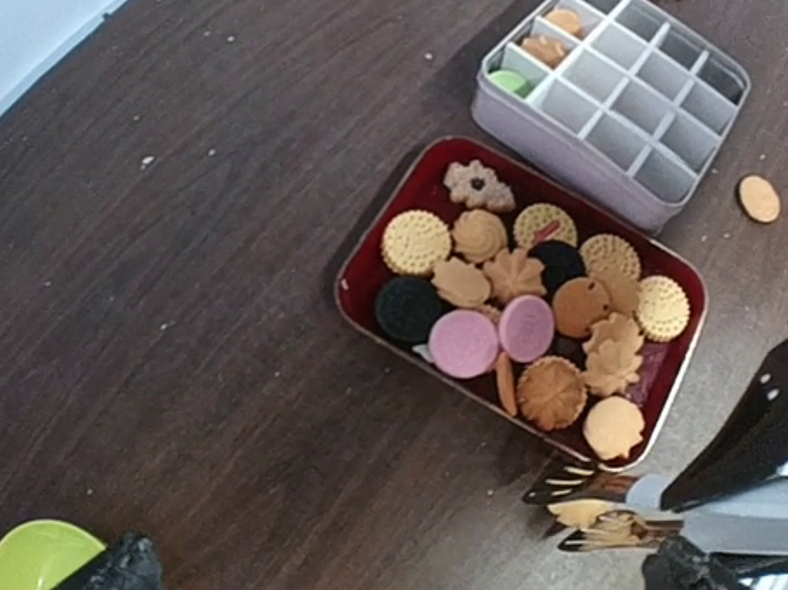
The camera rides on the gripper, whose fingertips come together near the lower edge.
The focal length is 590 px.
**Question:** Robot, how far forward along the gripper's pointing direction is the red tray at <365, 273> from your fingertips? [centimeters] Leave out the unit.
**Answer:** 30.3

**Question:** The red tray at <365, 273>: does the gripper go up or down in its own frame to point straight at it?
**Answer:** down

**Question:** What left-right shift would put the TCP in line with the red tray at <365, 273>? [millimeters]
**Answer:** 26 left

